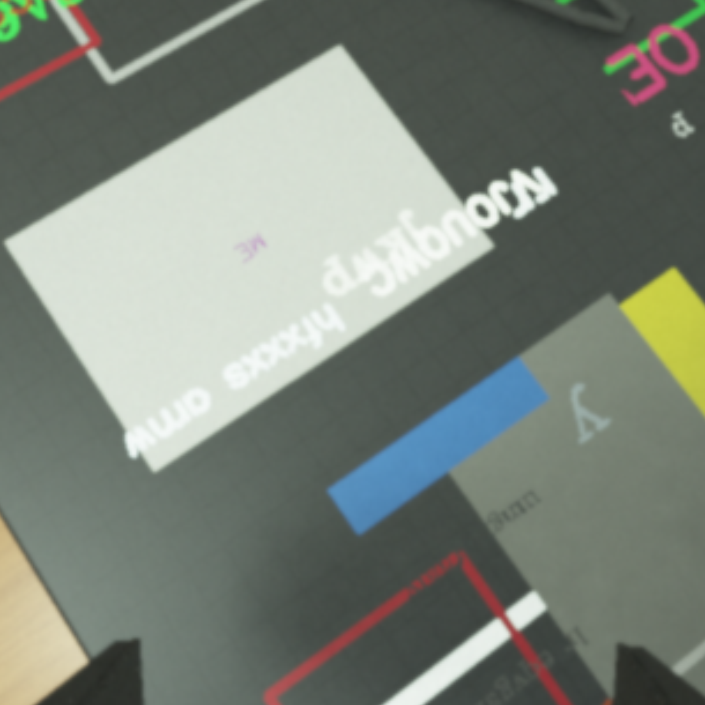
In terms of distance to the camera, between the point at (433, 8) and the point at (597, 560) the larger belongs to the point at (433, 8).
Of the point at (70, 72) and the point at (239, 606), the camera is closer to the point at (239, 606).
The point at (523, 495) lies at roughly 13.8cm from the camera.
From where the picture was taken, the point at (389, 338) is about 14.7cm away.
